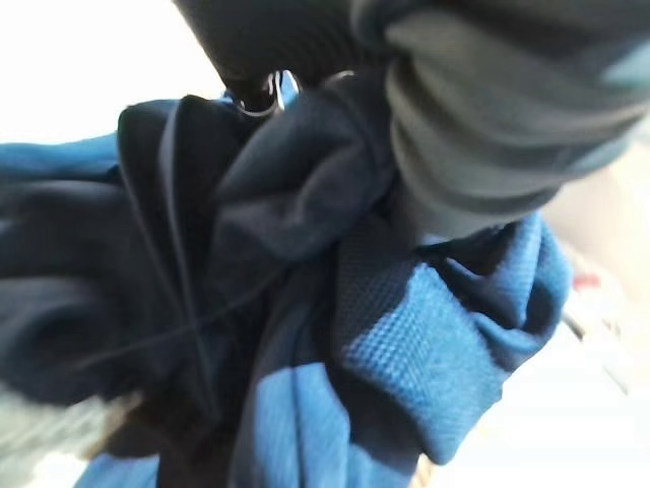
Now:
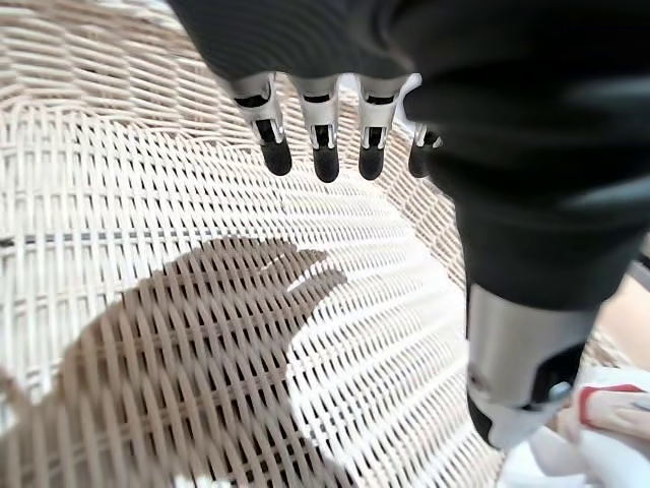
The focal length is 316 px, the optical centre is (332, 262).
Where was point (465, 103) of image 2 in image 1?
on the gripper
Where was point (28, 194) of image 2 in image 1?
out of view
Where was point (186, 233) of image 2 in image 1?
out of view
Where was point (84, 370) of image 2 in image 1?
out of view
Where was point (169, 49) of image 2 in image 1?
out of view
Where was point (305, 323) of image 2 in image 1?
out of view
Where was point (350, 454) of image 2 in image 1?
out of view
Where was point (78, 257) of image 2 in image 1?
out of view
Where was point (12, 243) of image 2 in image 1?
out of view
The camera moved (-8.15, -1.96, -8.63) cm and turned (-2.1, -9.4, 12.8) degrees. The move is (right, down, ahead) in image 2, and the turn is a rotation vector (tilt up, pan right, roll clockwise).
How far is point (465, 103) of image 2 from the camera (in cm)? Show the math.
Match in image 1: it moves with the camera, so can't triangulate
Estimated depth ≈ 5.0 cm
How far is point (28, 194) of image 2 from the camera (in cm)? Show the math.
Match in image 1: out of view, so can't triangulate
Estimated depth ≈ 12.6 cm
